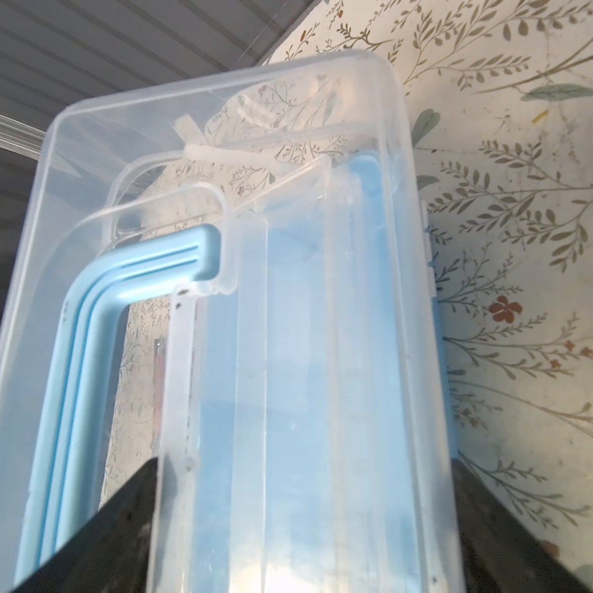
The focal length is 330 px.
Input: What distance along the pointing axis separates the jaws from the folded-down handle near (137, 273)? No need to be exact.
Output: 4 cm
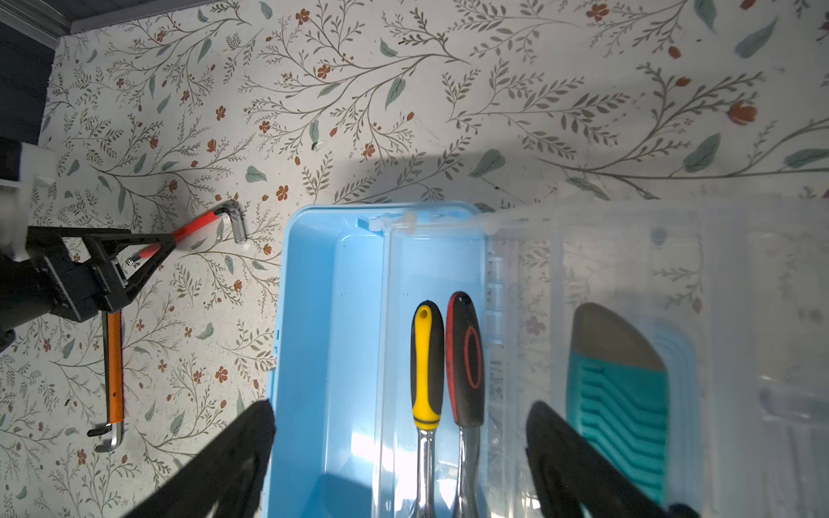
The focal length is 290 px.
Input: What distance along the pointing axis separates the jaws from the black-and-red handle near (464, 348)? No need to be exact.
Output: 6 cm
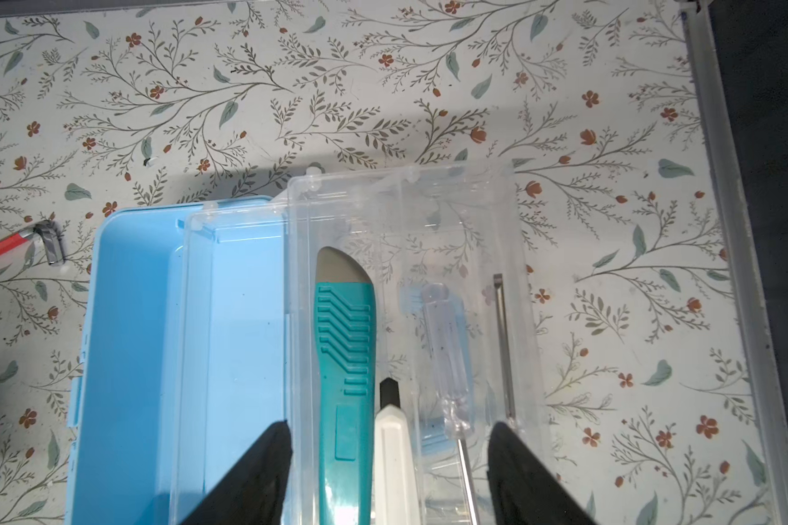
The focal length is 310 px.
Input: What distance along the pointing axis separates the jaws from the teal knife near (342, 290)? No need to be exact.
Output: 8 cm
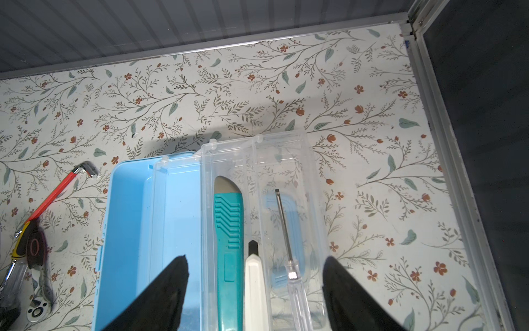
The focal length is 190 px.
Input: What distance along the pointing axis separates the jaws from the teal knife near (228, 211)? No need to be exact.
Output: 10 cm
